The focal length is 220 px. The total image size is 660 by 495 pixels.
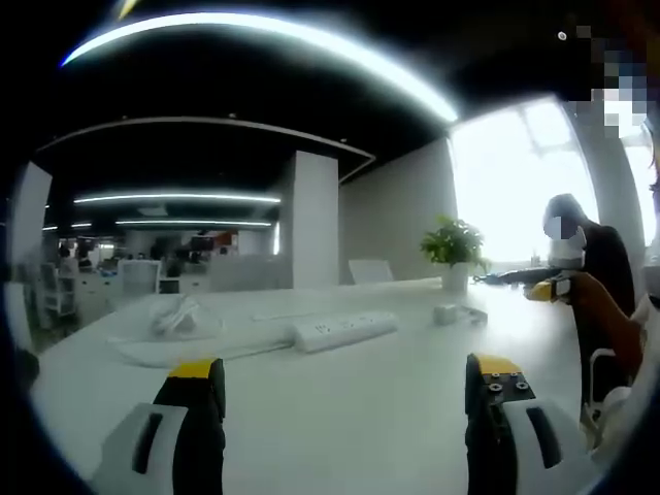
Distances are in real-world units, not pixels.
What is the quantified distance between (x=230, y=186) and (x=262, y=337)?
4378 mm

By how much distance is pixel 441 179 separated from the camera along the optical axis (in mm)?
2218

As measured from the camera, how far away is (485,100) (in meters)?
1.529

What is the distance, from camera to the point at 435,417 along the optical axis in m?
0.138

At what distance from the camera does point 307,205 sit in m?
3.101

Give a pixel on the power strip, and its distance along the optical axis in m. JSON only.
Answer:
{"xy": [343, 331], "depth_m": 0.324}

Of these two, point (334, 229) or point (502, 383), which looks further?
point (334, 229)

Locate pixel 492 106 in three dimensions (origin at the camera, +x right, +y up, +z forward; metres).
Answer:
(1.677, 1.642, 1.497)

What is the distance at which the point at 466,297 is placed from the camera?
658 millimetres

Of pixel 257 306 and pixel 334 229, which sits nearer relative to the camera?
pixel 257 306

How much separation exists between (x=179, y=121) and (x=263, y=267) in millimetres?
2629

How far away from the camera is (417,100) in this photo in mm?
1843

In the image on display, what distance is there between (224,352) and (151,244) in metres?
4.553

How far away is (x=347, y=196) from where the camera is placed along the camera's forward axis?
149.98 inches

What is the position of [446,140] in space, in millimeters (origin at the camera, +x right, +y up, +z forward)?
(1278, 1388, 2107)

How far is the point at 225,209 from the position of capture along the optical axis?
4.065 metres

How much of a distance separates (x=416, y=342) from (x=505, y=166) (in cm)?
229.3

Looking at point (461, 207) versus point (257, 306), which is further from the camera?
point (461, 207)
